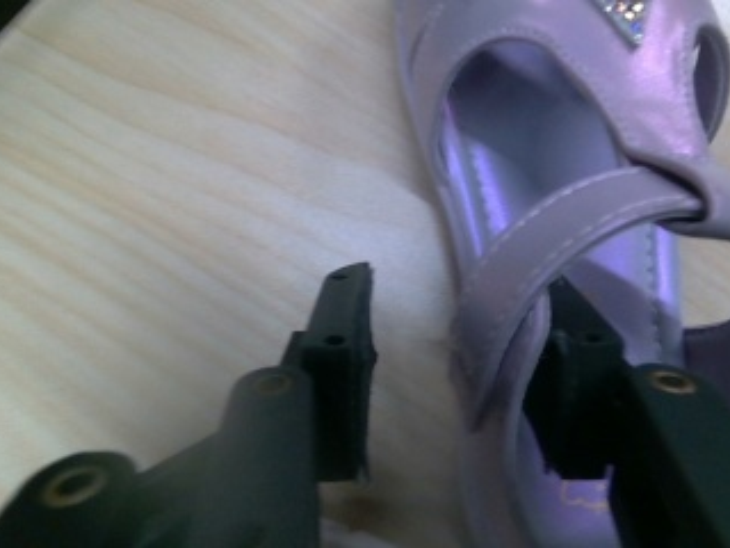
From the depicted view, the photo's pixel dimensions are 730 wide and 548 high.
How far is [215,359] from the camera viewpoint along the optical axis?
0.407 ft

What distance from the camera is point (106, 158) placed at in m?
0.131

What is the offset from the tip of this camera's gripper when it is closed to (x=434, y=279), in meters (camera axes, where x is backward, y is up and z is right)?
(-0.013, 0.005, 0.002)

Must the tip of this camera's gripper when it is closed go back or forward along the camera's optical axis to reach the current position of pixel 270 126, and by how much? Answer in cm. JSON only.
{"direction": "forward", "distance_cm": 2.0}

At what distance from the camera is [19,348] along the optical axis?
0.411ft

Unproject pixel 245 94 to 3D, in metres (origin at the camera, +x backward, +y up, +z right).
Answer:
(-0.132, 0.047, -0.031)

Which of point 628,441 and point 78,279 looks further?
point 78,279

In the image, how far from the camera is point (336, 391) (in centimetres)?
7.4

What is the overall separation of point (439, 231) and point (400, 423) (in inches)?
1.92

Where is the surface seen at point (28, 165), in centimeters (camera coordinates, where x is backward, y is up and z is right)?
(-13.1, 2.8, -8.5)

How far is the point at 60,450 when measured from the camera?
0.122m

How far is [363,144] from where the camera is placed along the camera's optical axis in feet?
0.427

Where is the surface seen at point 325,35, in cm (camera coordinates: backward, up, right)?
(-13.4, 6.4, -1.1)

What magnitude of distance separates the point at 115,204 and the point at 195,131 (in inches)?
1.08

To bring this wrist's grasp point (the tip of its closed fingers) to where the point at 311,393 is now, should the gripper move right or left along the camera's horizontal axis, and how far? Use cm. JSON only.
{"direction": "left", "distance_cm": 2.3}

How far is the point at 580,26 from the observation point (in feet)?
0.263

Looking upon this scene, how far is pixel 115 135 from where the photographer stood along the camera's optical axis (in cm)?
13.2

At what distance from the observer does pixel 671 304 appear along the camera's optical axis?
0.311 ft

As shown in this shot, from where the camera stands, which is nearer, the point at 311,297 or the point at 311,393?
the point at 311,393

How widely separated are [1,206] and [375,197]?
0.309 feet

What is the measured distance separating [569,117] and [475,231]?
32 millimetres

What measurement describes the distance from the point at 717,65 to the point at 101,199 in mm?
143

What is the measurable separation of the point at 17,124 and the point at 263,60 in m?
0.065

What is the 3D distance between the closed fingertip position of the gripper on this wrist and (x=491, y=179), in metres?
0.032

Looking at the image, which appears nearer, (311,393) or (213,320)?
(311,393)
